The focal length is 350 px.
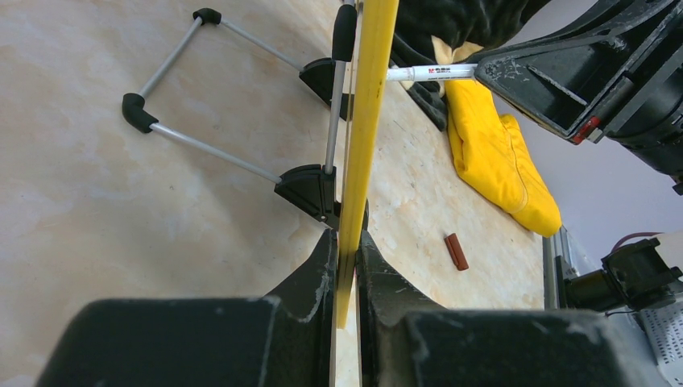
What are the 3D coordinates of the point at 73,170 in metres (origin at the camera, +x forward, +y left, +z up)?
(0.165, 0.131, 0.011)

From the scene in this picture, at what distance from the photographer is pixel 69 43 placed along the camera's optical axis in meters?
0.197

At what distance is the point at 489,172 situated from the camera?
536 millimetres

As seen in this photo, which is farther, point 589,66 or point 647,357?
point 647,357

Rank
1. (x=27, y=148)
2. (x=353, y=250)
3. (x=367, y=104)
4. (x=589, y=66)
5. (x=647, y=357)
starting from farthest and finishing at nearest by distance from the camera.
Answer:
(x=647, y=357) → (x=589, y=66) → (x=27, y=148) → (x=353, y=250) → (x=367, y=104)

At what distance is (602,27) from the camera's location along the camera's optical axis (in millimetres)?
222

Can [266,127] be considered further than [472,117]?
No

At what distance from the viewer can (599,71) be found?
230 millimetres

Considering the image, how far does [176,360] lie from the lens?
35mm

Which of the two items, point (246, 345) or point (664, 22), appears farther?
point (664, 22)

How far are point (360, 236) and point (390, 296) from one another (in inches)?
1.80

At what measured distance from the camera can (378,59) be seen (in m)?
0.073

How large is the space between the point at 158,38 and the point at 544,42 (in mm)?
268

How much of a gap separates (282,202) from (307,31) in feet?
0.867

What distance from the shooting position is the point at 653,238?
493 mm

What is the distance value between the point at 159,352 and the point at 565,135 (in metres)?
0.270

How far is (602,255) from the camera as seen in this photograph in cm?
83.0

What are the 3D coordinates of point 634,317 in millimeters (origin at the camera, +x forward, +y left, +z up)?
(546, -456, -196)

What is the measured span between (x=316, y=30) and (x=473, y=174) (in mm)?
302

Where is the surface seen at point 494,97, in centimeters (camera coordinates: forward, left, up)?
(80.0, -34.1, 22.1)

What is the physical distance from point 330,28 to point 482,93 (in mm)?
328

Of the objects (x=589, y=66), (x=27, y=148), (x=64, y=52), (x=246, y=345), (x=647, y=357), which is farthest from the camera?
(x=647, y=357)

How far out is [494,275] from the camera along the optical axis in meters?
0.433
